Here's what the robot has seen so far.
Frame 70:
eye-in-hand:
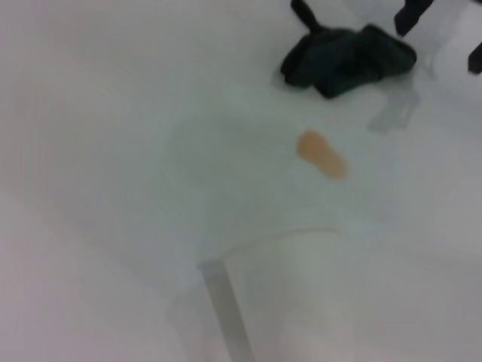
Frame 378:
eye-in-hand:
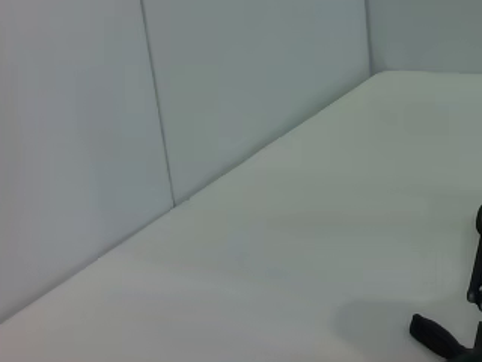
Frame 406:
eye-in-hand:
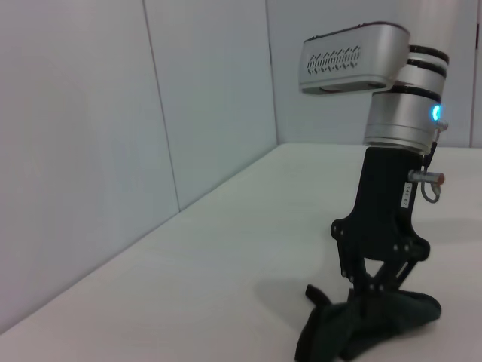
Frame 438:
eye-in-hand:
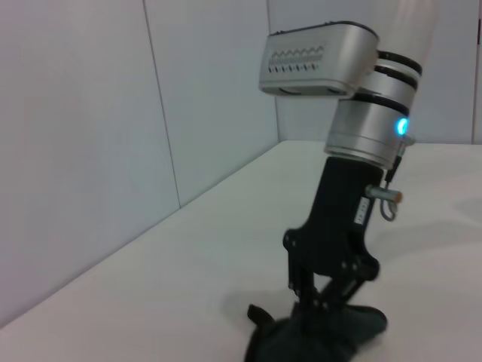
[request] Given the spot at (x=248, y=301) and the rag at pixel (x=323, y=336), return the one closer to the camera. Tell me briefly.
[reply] The rag at pixel (x=323, y=336), it seems.
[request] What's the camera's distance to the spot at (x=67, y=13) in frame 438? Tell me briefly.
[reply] I'd say 52.0 centimeters.
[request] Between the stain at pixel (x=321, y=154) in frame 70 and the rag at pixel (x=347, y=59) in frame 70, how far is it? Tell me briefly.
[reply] It comes to 9.4 centimeters.
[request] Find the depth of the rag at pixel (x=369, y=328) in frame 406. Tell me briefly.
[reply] Somewhere near 39.7 centimeters.
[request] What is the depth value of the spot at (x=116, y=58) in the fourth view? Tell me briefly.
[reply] It's roughly 58.9 centimeters from the lens.
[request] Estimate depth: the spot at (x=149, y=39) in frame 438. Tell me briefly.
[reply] Depth: 63.6 centimeters.
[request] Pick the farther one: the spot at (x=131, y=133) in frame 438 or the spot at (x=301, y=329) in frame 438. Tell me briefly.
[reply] The spot at (x=131, y=133) in frame 438 is the farther one.
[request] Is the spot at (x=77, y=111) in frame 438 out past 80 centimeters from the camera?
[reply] No.
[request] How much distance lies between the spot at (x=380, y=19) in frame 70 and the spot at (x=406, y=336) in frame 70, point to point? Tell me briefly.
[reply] Roughly 32.9 centimeters.
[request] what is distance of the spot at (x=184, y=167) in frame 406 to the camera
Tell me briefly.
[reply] Around 73.6 centimeters.
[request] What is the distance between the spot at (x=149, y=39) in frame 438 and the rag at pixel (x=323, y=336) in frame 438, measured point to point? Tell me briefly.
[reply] I'd say 46.2 centimeters.
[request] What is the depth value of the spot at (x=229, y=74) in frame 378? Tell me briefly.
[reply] Around 78.5 centimeters.
